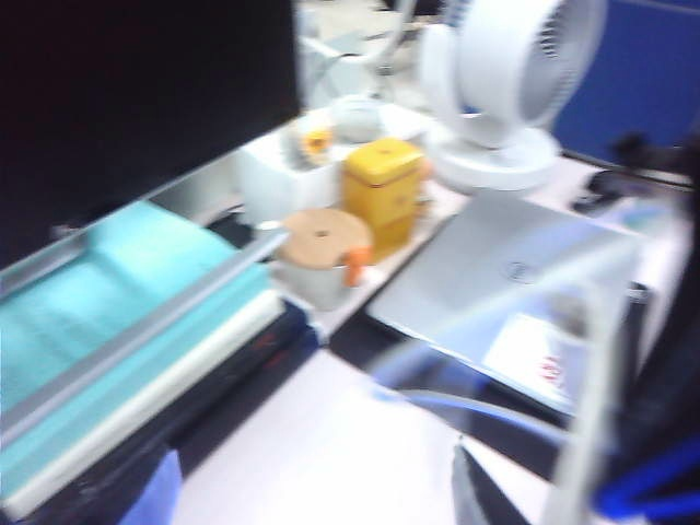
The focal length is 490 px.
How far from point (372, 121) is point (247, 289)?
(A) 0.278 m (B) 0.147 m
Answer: A
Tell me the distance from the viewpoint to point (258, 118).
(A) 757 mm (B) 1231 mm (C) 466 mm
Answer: C
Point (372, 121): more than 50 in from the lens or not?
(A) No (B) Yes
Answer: A
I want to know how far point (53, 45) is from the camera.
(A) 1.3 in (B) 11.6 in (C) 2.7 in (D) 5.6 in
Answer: B
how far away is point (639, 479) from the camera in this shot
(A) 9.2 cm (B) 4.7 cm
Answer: A
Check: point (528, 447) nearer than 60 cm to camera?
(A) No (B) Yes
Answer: B
